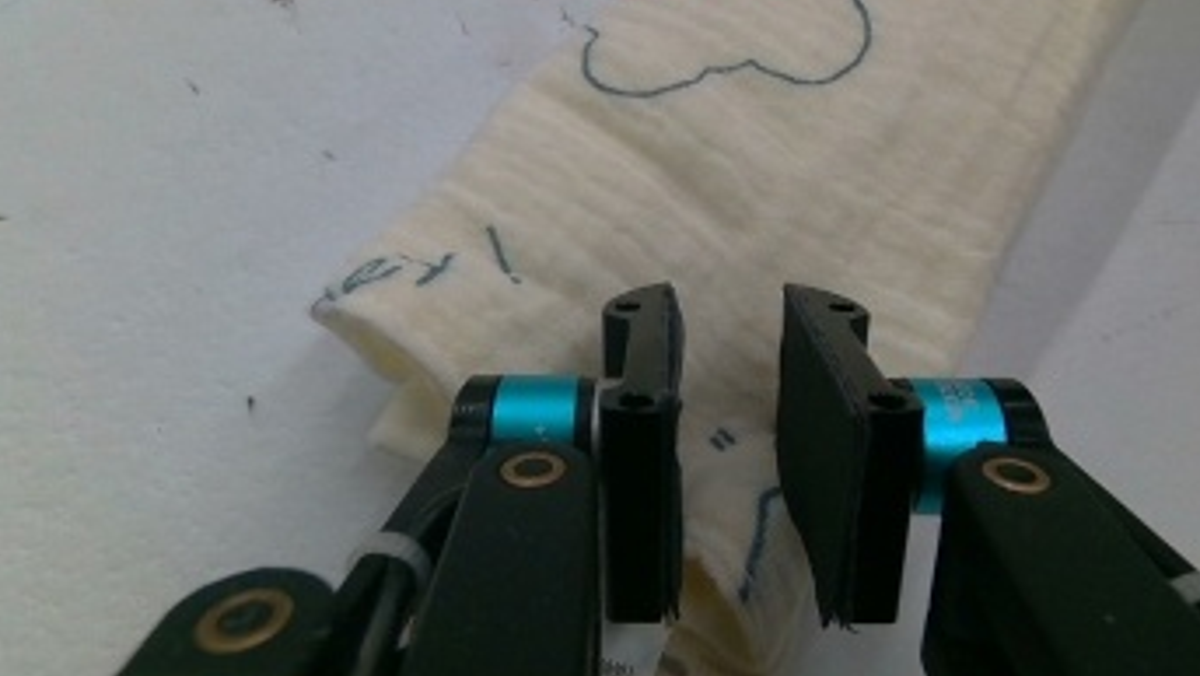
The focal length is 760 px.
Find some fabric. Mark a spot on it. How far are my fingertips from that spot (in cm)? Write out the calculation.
Where the fingertips would meet: at (719, 365), depth ≈ 11.4 cm
Fabric: at (795, 124), depth ≈ 11.5 cm
Ahead = object depth − fingertip depth = 11.5 − 11.4 = 0.1 cm
Right of the fingertips ≈ 1.2 cm
Down from the fingertips ≈ -3.6 cm
Distance = √(ahead² + right² + down²) = √(0.1² + 1.2² + (-3.6)²) = 3.8 cm
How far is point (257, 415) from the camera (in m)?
0.118
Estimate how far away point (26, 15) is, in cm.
15.0
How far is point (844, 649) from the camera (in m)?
0.101
